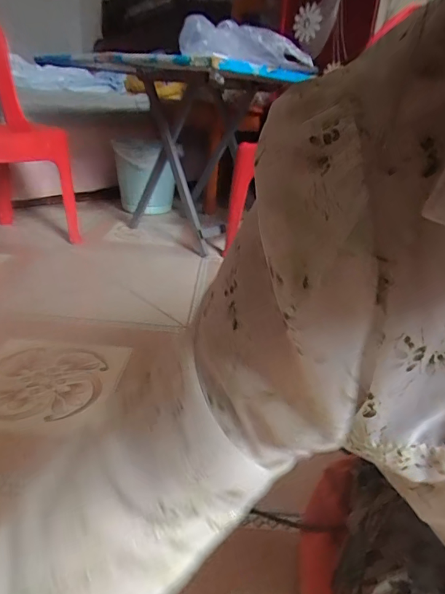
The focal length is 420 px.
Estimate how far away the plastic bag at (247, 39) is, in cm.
115.8
